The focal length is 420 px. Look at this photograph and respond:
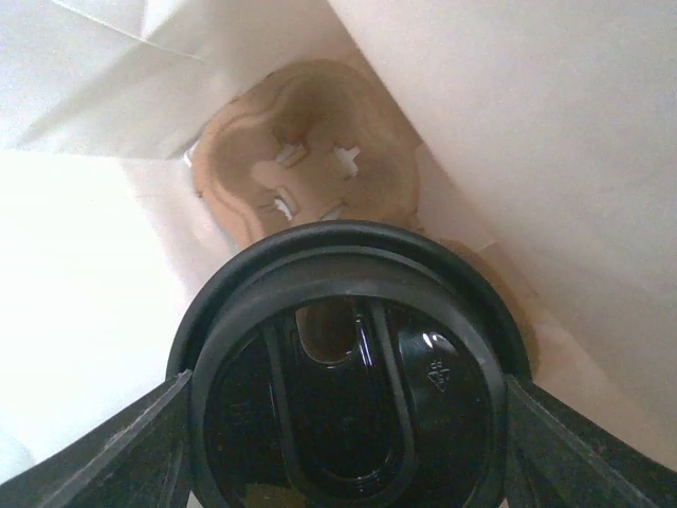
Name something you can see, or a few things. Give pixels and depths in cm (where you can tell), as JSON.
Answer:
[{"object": "takeout coffee", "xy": [349, 265], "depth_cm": 8.8}, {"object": "pulp carrier", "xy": [306, 149]}]

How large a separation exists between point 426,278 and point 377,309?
0.57 inches

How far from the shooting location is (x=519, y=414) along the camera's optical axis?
0.078 meters

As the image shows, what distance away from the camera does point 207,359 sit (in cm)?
8.4

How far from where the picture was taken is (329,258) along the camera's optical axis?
3.64 inches

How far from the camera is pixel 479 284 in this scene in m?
0.096

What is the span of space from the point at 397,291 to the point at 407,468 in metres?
0.037

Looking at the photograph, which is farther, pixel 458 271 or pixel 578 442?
pixel 458 271

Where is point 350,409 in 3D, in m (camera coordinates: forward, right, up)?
(0.089, 0.004, -0.033)

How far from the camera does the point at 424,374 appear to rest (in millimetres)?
86

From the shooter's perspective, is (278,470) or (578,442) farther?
(278,470)

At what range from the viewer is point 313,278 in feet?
0.276

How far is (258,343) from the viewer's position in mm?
87

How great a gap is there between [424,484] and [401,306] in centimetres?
3.8

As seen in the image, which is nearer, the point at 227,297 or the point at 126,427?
the point at 126,427

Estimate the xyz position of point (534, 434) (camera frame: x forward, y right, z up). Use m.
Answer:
(0.074, 0.036, -0.032)

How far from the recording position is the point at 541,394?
7.7 centimetres
